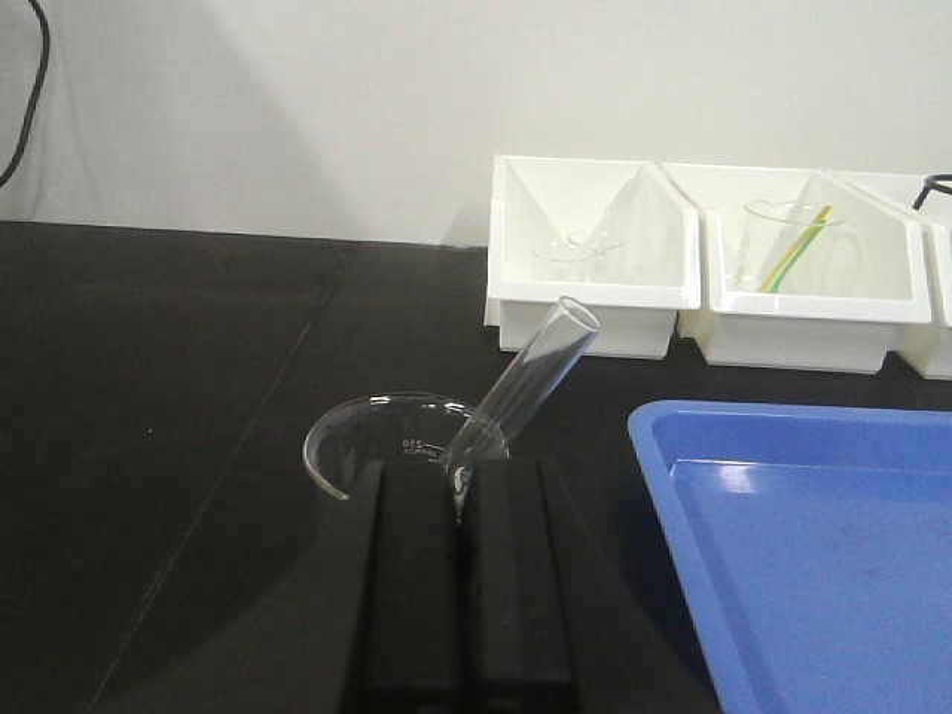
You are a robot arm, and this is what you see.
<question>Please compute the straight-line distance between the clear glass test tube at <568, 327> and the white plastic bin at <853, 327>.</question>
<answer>37.5 centimeters.</answer>
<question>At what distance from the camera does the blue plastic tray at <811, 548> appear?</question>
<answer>37.2 centimeters.</answer>
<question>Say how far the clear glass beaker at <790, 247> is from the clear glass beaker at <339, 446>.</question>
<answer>43.2 centimeters.</answer>
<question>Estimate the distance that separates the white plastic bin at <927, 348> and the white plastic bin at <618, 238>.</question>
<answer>26.1 centimeters.</answer>
